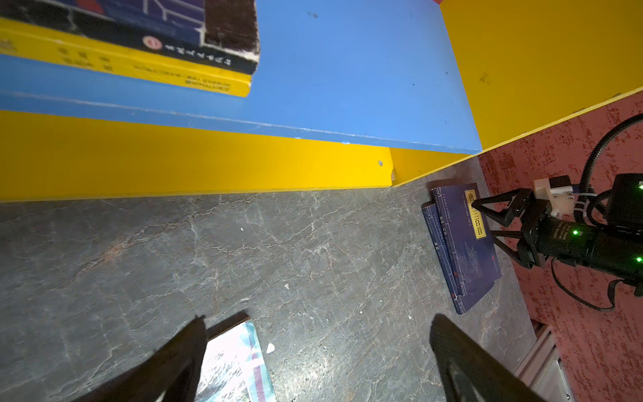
If you kept only the pixel columns with index above width / 2, would the navy book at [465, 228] still be visible?
yes
For a narrow frame that holds only half the photo, left or right, which half should go in so the navy book is included?
right
